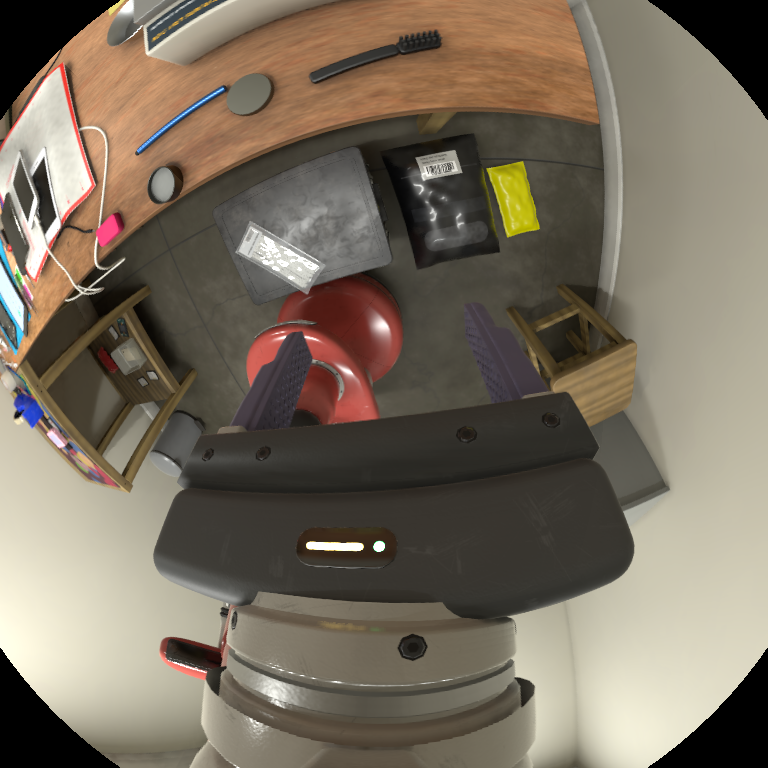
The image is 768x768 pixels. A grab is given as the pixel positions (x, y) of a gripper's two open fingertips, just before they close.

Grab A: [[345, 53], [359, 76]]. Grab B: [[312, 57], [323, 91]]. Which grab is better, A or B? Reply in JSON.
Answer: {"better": "A", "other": "off_balance"}

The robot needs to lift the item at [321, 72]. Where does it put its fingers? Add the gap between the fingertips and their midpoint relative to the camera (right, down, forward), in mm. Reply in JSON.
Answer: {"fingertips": [[390, 31], [406, 69]], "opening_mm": 45, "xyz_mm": [11, -261, 104]}

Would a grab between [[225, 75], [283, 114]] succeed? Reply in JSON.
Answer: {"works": true}

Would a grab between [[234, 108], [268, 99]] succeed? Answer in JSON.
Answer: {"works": false, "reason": "too_narrow"}

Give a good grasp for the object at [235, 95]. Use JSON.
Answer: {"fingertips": [[230, 124], [275, 67]]}

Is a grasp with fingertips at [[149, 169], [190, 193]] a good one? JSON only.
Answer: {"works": true}

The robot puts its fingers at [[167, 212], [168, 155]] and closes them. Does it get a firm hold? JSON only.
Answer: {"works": true}

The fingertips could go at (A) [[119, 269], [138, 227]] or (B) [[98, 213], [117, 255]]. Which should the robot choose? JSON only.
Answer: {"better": "B", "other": "misses"}

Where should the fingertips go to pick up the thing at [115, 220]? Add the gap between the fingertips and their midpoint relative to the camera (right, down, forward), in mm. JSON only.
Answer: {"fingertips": [[106, 213], [118, 245]], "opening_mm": 48, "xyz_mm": [-321, -183, 181]}

